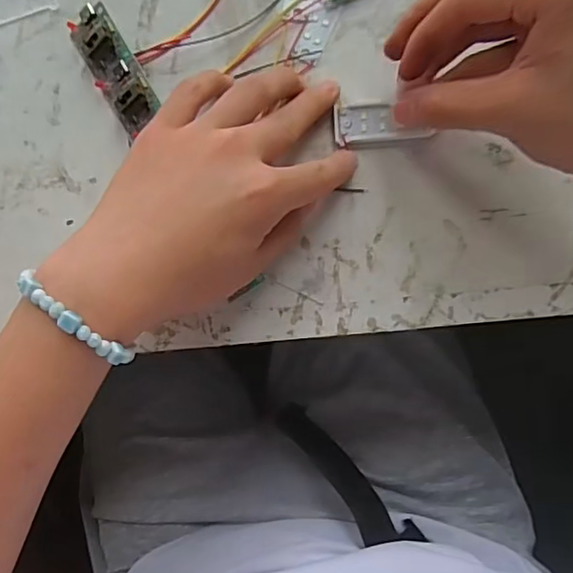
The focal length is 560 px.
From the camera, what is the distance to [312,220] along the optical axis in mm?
324

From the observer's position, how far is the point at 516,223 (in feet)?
1.105

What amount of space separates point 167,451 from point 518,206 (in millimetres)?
316

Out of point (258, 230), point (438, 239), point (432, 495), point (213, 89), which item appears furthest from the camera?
point (432, 495)

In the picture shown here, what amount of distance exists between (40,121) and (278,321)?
0.571ft

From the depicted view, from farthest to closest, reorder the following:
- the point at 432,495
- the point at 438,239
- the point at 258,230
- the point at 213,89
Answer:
the point at 432,495 → the point at 438,239 → the point at 213,89 → the point at 258,230

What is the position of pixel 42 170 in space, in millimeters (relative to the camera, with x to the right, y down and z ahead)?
(-138, -65, 309)

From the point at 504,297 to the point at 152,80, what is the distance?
0.228 m

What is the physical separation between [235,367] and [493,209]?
31.1cm

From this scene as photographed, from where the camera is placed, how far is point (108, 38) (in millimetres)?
310

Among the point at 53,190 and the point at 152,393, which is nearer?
the point at 53,190

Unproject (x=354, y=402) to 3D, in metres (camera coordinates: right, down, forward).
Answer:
(0.054, 0.097, 0.462)

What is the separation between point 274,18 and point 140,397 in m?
0.307

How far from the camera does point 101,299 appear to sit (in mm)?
232

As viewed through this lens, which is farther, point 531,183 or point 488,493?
point 488,493

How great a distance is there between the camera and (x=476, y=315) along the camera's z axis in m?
0.329

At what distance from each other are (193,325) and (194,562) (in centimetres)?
20.9

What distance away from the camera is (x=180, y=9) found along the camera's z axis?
12.93 inches

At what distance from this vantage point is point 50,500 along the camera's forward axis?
550 millimetres

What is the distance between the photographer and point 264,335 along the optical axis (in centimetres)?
31.3

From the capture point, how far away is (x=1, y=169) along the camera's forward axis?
306 mm

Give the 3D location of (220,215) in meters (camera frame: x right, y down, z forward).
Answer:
(-0.030, -0.030, 0.250)

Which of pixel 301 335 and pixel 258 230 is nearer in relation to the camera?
pixel 258 230
